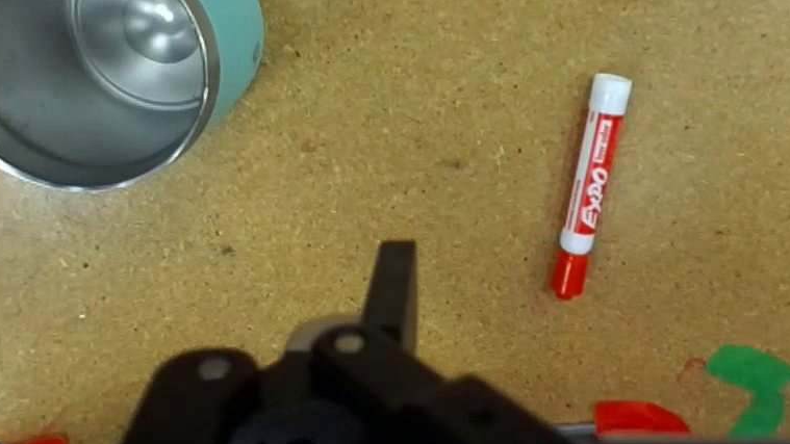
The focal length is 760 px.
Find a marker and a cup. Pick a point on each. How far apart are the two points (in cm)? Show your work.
Marker: at (608, 99), depth ≈ 36.3 cm
Cup: at (95, 34), depth ≈ 34.1 cm
Difference across the image ≈ 23.4 cm
Depth difference = 36.3 - 34.1 = 2.2 cm
Straight-line distance = √(difference across the image² + depth difference²) = √(23.4² + 2.2²) = 23.5 cm
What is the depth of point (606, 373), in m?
0.436
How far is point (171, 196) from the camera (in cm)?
38.0
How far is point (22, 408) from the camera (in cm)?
41.3
